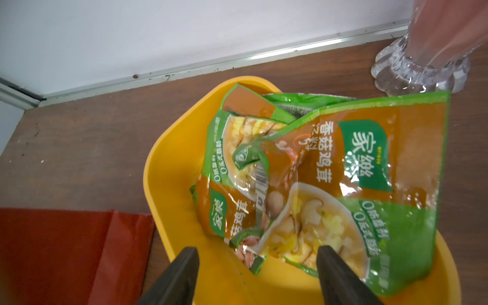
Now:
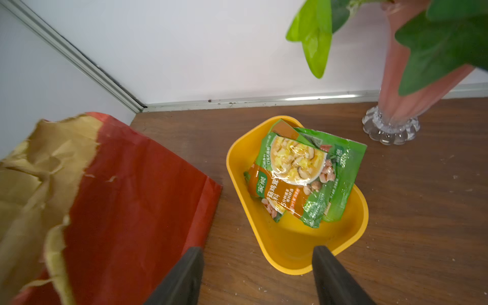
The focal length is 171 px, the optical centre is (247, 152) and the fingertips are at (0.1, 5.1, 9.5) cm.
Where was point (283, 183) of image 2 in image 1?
[257, 207]
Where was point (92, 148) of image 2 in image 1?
out of view
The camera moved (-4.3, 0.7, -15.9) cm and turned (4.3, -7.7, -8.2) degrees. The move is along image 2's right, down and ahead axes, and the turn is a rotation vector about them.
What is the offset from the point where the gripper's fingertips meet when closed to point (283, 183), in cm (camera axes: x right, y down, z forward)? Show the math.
Same point in image 1: (257, 207)
Lens distortion: small
With the camera's turn undone = (257, 207) rotated by (-4.3, 7.7, 8.2) degrees = (272, 225)
Parallax in y = 225 - 183 = 42 px
Pixels from centre = 225 - 152 = 73 px
Depth = (focal length * move down - pixels from centre * move ahead) / parallax = (171 * 0.7 - 73 * (-15.9)) / 42 = (119.7 - (-1160.7)) / 42 = 1280.4 / 42 = 30.5 cm
Right of the camera ~ 6.3 cm
Down from the camera ~ 5.1 cm
From the fingertips = (right, down, depth) - fingertips = (6.3, 5.1, 30.5) - (0.1, 5.1, 9.5) = (6.2, 0.0, 21.0) cm
Between the fingers? no
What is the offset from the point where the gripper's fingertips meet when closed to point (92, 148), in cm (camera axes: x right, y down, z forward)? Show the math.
Same point in image 1: out of view, so can't triangulate
Estimated depth ~ 16.7 cm
Right of the camera = (x - centre x) * depth / focal length = (92 - 247) * 16.7 / 171 = -15.1 cm
Down from the camera = (y - centre y) * depth / focal length = (148 - 152) * 16.7 / 171 = -0.4 cm
From the fingertips = (right, down, depth) - fingertips = (-15.1, -0.4, 16.7) - (0.1, 5.1, 9.5) = (-15.2, -5.5, 7.2) cm
Between the fingers? no
